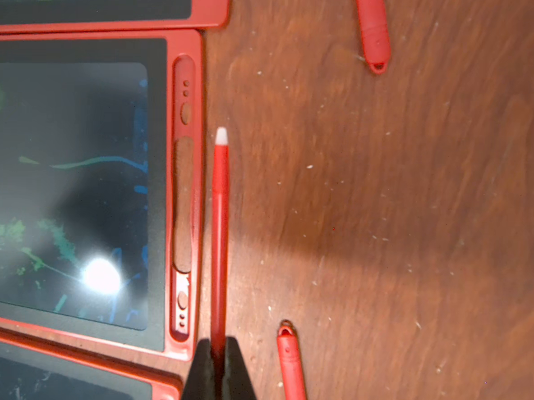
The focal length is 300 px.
Q: Which way is the red-framed writing tablet at pixel x=11, y=180, left or right of the gripper jaws?
A: left
Q: the depth at the red-framed writing tablet at pixel x=11, y=180? Report lengths in cm. Digits only.
A: 15.4
